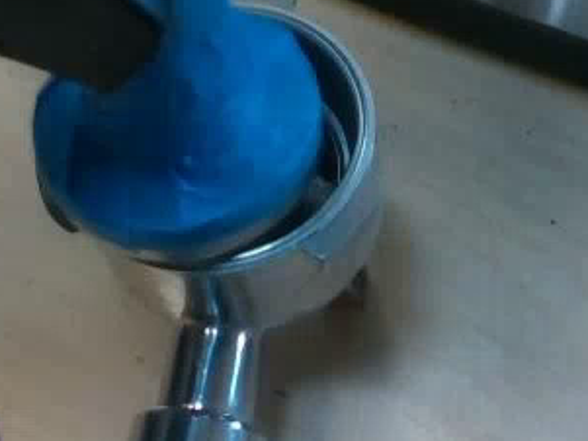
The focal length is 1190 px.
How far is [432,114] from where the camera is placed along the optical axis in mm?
300

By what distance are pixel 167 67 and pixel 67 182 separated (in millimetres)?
32

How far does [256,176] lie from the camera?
19.6 cm

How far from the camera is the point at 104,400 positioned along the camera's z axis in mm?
261

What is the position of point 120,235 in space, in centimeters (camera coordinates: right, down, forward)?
(-2.9, 0.2, 19.6)

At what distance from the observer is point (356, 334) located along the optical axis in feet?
0.869

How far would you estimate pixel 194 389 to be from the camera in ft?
0.728

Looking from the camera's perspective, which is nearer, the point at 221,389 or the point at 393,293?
the point at 221,389

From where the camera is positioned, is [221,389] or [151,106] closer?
[151,106]

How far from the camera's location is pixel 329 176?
0.218 meters

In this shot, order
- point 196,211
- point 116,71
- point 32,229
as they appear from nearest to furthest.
1. point 116,71
2. point 196,211
3. point 32,229

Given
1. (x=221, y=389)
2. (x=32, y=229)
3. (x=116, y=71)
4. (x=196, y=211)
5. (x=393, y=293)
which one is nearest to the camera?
(x=116, y=71)

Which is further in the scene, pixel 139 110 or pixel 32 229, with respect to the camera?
pixel 32 229

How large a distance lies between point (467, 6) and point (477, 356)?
0.089 m

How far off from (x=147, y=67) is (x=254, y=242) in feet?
0.142

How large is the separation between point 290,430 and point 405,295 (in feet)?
0.136

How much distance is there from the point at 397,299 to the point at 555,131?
62 mm

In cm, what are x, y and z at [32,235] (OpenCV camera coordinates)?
(-6.4, 0.4, 29.0)

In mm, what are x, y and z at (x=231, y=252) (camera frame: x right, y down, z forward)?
(-11, 6, 205)

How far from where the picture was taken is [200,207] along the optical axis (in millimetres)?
195

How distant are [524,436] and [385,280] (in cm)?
4.8

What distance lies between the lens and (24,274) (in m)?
0.284

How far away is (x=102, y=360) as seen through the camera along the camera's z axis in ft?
0.878
